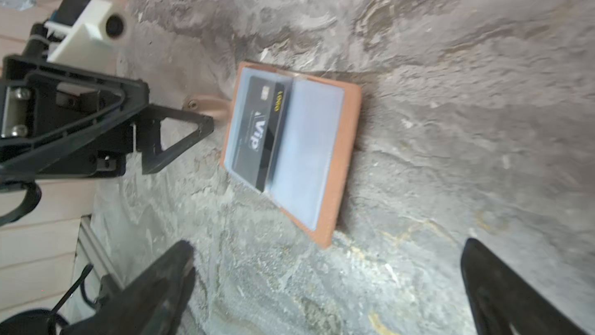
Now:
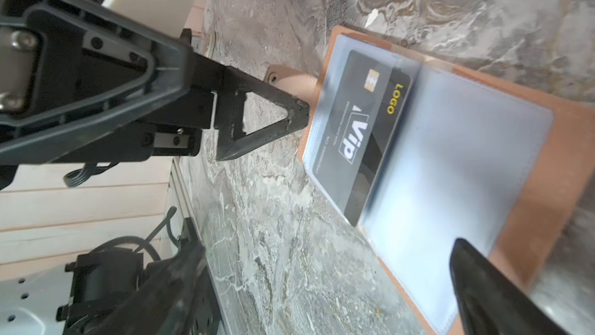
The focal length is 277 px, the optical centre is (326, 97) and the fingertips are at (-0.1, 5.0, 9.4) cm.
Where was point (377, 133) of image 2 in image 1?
[271, 125]
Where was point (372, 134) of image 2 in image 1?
[268, 127]
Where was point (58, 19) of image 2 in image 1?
[47, 78]
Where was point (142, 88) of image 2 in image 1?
[118, 108]
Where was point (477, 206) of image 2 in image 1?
[322, 148]
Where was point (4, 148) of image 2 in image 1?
[24, 157]
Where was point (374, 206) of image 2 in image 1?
[274, 174]
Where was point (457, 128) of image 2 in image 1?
[311, 109]
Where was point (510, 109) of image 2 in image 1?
[330, 93]
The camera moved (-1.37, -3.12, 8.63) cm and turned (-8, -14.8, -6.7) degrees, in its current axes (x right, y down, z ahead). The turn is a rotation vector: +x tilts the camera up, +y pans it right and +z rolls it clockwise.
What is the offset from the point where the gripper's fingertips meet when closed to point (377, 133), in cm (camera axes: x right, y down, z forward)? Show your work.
Match in image 1: (271, 125)
Lens distortion: small
Without the rotation = (271, 125) rotated by (8, 14.8, 6.7) degrees = (343, 84)
Shift in y = 84 - 133 = -49 px
Pixels from centre = 84 - 97 = -13 px
Depth = (focal length * move down - pixels from centre * move ahead) / shift = (277 * (-3.12) - (-13) * 8.63) / (-49) = (-864.24 - (-112.19)) / (-49) = -752.05 / (-49) = 15.3 cm
Right of the camera = (x - centre x) * depth / focal length = (377 - 326) * 15.3 / 277 = 2.8 cm
Down from the camera = (y - centre y) * depth / focal length = (133 - 97) * 15.3 / 277 = 2.0 cm
Offset = (right, down, depth) - fingertips = (2.8, 2.0, 15.3) - (-0.1, 5.0, 9.4) = (2.9, -3.0, 5.9) cm
Between the fingers? no
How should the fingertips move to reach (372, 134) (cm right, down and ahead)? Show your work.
Match in image 1: (268, 127)
Lens distortion: small
Without the rotation = (268, 127) rotated by (8, 14.8, 6.7) degrees = (340, 85)
Shift in y = 85 - 134 = -49 px
Pixels from centre = 85 - 97 = -12 px
Depth = (focal length * move down - pixels from centre * move ahead) / shift = (277 * (-3.12) - (-12) * 8.63) / (-49) = (-864.24 - (-103.56)) / (-49) = -760.68 / (-49) = 15.5 cm
Right of the camera: about 2.6 cm
Down from the camera: about 1.9 cm
Offset = (right, down, depth) - fingertips = (2.6, 1.9, 15.5) - (-0.1, 5.0, 9.4) = (2.7, -3.1, 6.1) cm
Between the fingers? no
